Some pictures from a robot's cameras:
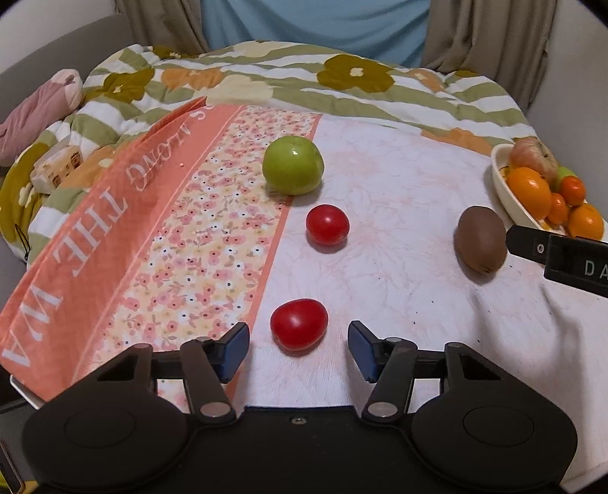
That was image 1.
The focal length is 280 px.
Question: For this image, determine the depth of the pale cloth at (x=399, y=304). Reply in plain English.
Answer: Maybe 19.4 cm.

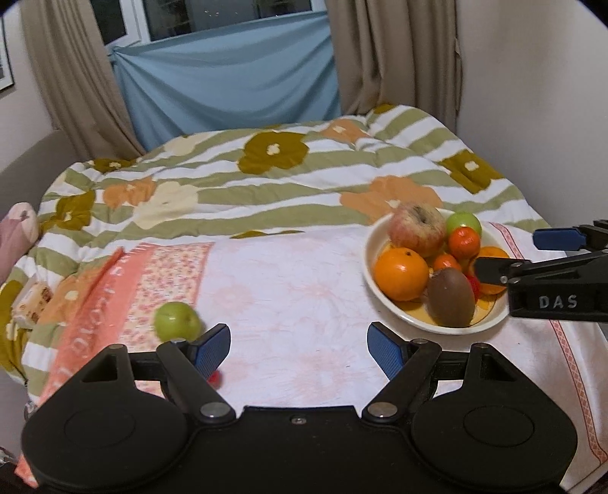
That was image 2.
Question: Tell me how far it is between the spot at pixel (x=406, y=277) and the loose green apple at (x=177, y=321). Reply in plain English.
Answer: Close to 24.0 cm.

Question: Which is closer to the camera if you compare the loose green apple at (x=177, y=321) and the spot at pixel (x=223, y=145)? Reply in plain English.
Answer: That would be the loose green apple at (x=177, y=321).

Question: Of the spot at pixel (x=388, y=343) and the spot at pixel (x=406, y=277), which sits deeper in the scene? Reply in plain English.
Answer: The spot at pixel (x=406, y=277) is the farther one.

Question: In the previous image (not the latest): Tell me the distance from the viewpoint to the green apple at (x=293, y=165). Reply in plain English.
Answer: It's roughly 22.0 cm from the lens.

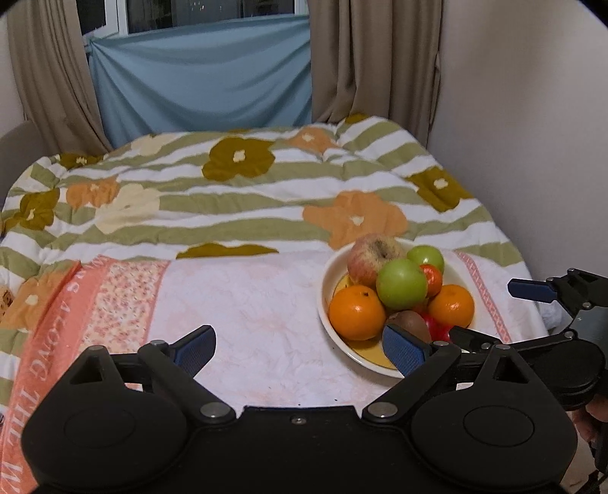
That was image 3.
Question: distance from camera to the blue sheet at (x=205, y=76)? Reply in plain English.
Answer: Roughly 113.6 cm from the viewpoint.

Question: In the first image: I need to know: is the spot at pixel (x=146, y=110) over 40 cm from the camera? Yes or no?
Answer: yes

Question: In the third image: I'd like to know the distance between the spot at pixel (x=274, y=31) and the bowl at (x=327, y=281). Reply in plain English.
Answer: Roughly 134.2 cm in a straight line.

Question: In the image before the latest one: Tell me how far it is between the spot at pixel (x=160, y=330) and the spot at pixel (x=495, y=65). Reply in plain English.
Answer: I'd say 139.6 cm.

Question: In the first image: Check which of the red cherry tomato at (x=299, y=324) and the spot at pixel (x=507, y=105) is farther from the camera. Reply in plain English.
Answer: The spot at pixel (x=507, y=105) is farther.

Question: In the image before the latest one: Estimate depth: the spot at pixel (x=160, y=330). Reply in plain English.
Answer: 27.2 cm, roughly.

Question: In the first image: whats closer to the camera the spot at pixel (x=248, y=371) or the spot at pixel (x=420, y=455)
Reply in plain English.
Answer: That's the spot at pixel (x=420, y=455).

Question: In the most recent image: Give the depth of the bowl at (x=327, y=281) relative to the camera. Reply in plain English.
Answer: Maybe 33.3 cm.

